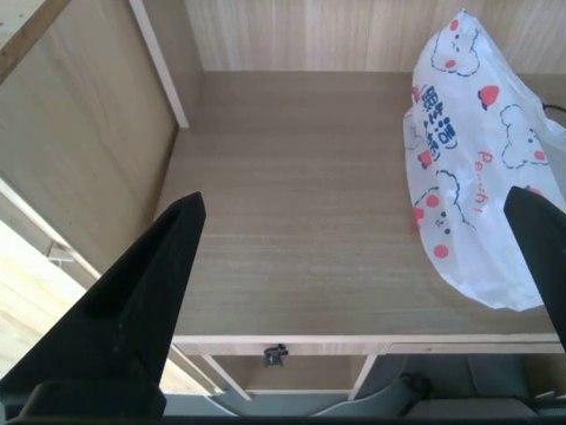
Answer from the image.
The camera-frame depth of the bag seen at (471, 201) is 419 mm.
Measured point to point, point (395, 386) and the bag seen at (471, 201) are 786 mm apart.
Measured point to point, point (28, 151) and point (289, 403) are 921 mm apart.
